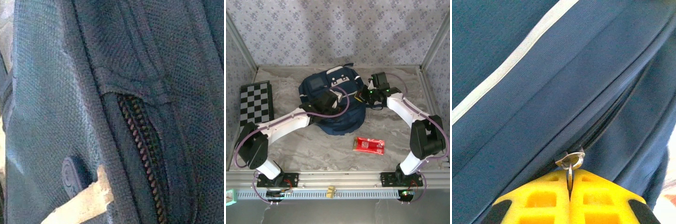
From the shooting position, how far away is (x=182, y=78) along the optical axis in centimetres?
9.7

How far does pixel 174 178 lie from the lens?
0.093 metres

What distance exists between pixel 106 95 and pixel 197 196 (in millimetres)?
41

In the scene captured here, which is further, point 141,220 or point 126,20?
point 126,20

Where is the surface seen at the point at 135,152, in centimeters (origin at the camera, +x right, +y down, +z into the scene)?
(0.6, 1.0, 8.2)

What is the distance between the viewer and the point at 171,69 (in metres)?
0.098

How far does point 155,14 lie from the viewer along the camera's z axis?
10.0 cm

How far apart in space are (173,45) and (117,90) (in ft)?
0.081

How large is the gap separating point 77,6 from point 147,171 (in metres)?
0.046

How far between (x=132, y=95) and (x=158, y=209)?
0.030m

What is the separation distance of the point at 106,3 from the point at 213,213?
68mm

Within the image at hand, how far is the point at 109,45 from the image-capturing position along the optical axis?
0.300ft

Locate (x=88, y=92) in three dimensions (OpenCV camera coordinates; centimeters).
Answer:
(-0.5, -0.5, 8.3)

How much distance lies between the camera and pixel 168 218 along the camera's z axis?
0.087 meters

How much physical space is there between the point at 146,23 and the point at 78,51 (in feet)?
0.084

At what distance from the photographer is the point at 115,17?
98 mm

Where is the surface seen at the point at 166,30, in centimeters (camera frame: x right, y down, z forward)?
(1.6, -2.4, 9.8)

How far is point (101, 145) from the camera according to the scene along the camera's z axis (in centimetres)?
7.9

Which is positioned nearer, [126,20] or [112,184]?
[112,184]

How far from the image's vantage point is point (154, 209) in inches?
3.16
